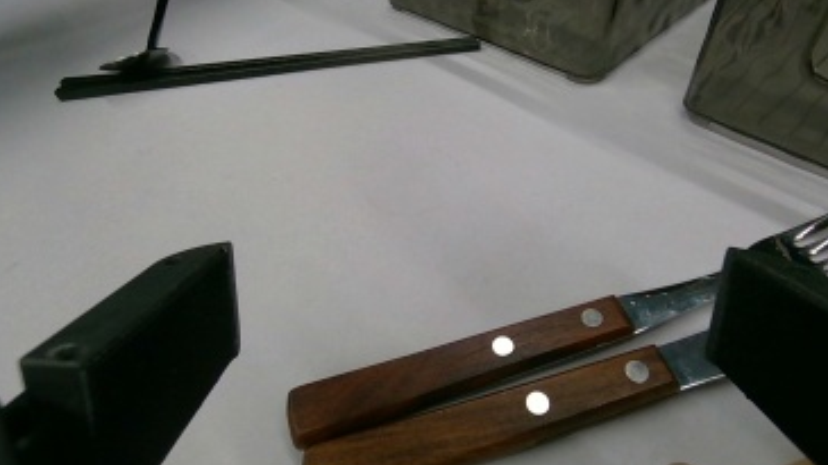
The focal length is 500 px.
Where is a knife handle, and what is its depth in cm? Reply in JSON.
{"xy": [366, 398], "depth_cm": 12.9}
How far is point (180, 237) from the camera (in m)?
0.194
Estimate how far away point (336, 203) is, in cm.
19.5
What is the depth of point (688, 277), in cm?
15.2
